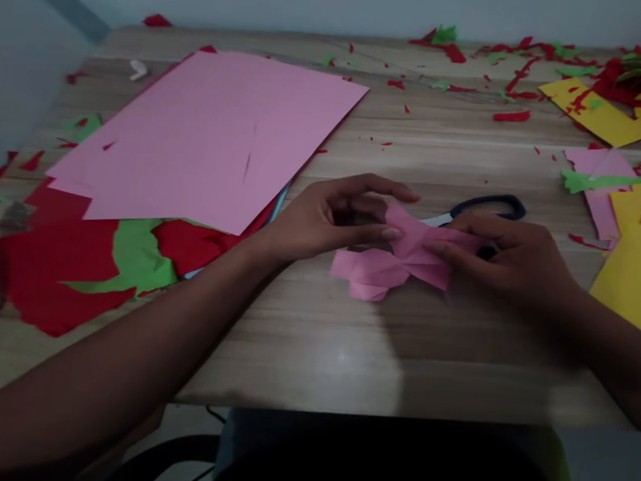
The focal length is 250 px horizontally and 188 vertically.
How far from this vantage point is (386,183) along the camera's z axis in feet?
0.562

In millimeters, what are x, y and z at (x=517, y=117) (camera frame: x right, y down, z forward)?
(239, -204, 251)

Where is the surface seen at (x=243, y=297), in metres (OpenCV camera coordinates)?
(-0.060, 0.062, 0.234)

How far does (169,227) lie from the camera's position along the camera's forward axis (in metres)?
0.290

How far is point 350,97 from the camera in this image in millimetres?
304

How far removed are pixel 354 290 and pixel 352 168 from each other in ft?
0.585

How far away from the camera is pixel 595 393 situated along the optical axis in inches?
6.33

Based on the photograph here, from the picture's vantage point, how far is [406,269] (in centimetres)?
19.7

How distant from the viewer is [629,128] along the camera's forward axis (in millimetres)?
212

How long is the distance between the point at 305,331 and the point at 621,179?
387 millimetres

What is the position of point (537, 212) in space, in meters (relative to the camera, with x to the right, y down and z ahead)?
(0.226, -0.038, 0.215)

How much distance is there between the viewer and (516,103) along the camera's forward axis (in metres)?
0.257

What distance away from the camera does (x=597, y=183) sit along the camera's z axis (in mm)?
201

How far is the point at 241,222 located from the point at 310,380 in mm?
196

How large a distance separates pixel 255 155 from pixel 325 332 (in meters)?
0.254

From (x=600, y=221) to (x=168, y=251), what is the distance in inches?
17.21

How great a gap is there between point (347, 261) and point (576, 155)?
311 mm

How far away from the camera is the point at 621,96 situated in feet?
0.733
